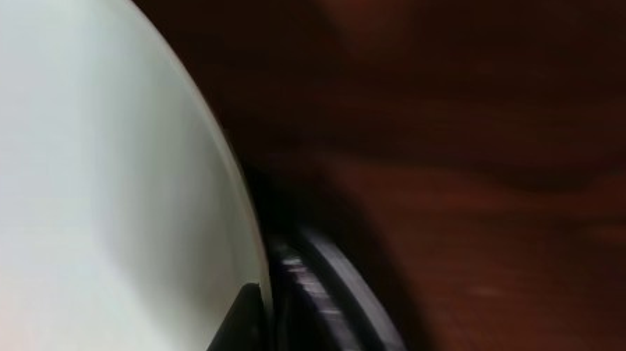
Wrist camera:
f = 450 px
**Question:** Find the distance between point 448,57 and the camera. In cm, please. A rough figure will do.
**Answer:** around 18 centimeters

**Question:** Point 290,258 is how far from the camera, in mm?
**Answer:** around 163 millimeters

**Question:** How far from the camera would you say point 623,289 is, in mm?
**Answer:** around 189 millimeters

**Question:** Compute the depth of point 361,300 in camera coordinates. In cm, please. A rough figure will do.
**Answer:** around 16 centimeters

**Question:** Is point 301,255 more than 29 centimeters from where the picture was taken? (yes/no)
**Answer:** no

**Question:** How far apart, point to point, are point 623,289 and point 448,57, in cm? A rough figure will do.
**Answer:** around 11 centimeters

